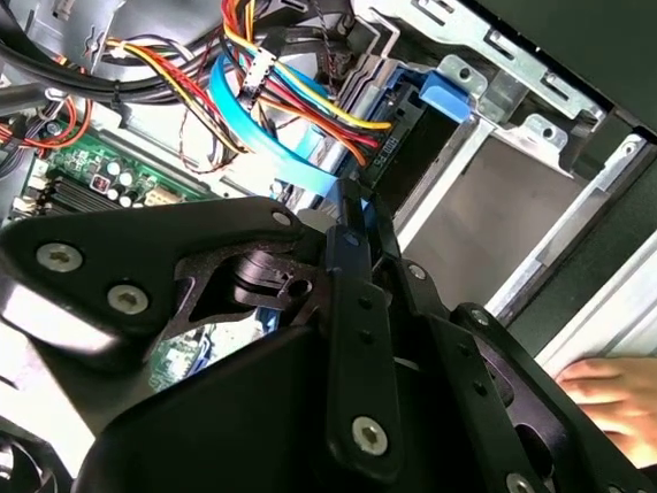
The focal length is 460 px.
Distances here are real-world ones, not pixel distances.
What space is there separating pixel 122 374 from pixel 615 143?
0.154m

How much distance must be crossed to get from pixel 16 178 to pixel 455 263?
0.288m

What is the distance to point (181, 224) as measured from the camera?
9.1 cm

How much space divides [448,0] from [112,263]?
113mm

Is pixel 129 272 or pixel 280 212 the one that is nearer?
pixel 129 272

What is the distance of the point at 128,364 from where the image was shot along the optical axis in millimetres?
69

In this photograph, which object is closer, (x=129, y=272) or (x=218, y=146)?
(x=129, y=272)

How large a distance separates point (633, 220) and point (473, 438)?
11.7 cm

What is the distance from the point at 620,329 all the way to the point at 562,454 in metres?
0.353

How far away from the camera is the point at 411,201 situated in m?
0.168

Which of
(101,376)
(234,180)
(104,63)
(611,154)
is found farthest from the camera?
(234,180)

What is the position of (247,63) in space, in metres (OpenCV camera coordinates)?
(-0.025, -0.058, 0.143)

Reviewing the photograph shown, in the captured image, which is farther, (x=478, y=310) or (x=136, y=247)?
(x=478, y=310)

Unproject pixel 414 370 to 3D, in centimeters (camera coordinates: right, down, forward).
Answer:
(1.8, 2.5, 9.3)

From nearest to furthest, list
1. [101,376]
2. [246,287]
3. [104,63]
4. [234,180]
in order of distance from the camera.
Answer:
[101,376] < [246,287] < [104,63] < [234,180]

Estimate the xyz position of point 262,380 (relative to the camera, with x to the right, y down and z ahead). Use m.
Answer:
(-0.011, 0.022, 0.075)

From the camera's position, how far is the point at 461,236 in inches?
10.46

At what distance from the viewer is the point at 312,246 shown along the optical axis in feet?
0.392

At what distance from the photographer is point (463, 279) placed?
24.1cm

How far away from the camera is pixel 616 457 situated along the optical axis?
0.089 meters

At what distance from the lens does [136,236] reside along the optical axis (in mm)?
82

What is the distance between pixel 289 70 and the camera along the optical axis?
0.142 metres

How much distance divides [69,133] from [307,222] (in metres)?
0.216
